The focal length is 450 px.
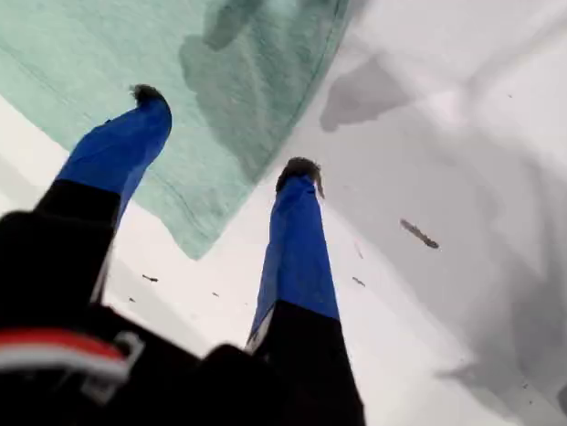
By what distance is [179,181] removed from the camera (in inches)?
9.62

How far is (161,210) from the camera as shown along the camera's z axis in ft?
0.866

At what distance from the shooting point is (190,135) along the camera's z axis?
0.732 feet

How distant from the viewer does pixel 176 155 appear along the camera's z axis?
0.234 meters

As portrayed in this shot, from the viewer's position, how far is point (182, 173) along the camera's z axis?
0.240 m
